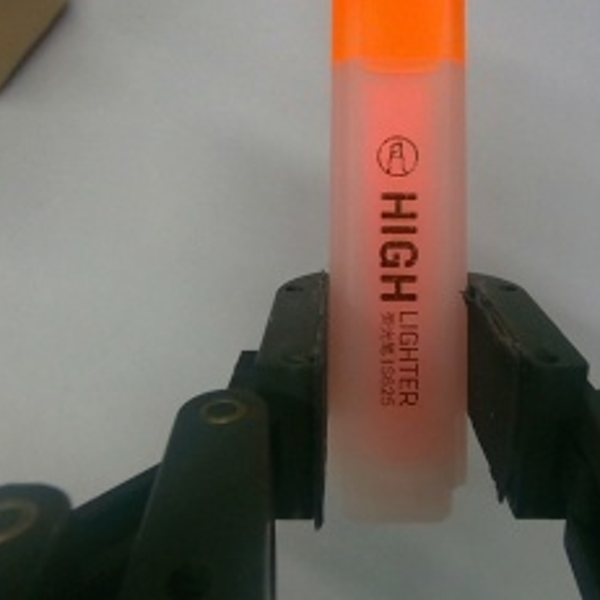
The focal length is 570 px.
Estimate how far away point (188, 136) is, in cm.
17.7
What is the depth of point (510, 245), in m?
0.166
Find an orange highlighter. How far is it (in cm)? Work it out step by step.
Position in the image: (398, 48)
Edges: (331, 249), (463, 249)
Apparent span = 463 − 331 = 132 px
True span ≈ 2.2 cm
Distance = focal length × true span / apparent span = 570 × 2.2 / 132 = 9.5 cm
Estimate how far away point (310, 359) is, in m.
0.075
